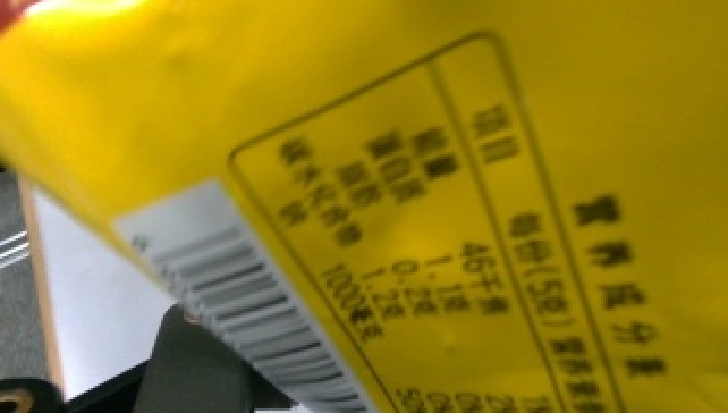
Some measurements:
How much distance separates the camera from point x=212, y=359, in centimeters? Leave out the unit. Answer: 7.4
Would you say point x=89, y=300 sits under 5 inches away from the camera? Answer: No.
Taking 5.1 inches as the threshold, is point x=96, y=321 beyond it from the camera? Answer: Yes.
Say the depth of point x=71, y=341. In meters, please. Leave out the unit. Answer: 0.184
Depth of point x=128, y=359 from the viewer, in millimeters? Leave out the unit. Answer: 177
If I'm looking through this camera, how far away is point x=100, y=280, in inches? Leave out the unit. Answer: 7.9
